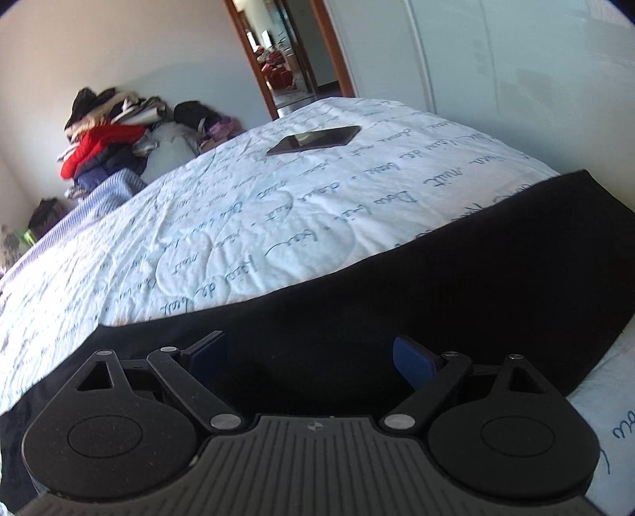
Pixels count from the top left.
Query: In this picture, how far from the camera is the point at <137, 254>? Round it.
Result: Approx. 39 cm
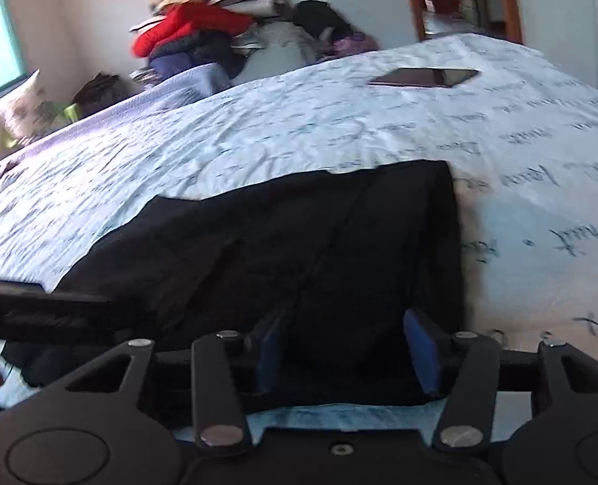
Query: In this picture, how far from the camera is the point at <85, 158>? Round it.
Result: Approx. 80 cm
